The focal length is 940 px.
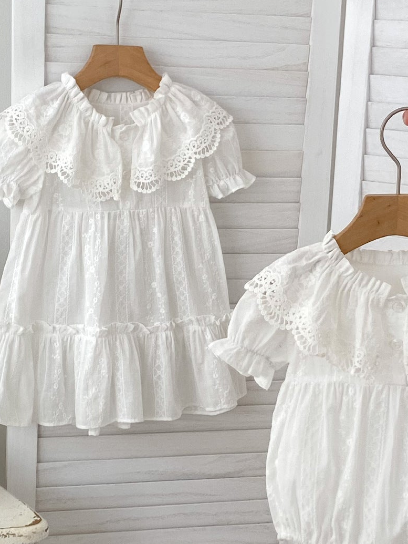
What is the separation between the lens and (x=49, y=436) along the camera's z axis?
5.28ft

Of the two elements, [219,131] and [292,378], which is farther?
[219,131]

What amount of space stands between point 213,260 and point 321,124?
0.32 meters

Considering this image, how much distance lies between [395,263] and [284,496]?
34 centimetres

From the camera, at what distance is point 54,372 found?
1526 mm

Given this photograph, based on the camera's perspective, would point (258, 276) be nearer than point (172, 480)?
Yes

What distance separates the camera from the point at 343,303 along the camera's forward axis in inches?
46.8

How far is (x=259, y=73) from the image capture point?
1.65 meters

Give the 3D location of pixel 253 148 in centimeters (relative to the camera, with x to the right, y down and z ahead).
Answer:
(9, -21, 167)

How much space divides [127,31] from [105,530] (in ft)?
2.81

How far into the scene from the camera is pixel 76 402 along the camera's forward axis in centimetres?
151

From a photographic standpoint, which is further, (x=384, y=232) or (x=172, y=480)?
(x=172, y=480)

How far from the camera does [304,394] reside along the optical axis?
1.20 metres

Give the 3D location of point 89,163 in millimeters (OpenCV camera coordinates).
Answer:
(-183, -171, 1525)

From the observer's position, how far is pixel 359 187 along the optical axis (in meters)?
1.61

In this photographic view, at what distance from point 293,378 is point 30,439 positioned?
58 centimetres

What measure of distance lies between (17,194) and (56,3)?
0.31 metres

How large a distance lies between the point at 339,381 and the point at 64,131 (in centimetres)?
62

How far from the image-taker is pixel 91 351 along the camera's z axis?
150 centimetres

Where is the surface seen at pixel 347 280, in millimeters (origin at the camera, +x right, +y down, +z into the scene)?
(180, 11, 1189)

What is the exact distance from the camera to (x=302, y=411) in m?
1.20
